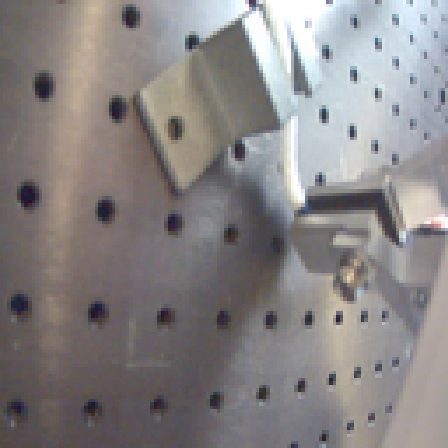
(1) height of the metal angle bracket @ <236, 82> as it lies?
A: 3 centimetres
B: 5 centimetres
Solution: A
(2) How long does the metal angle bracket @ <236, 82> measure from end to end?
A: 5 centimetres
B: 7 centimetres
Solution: A
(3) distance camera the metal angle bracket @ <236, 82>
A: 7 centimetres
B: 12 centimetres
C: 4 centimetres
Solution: B
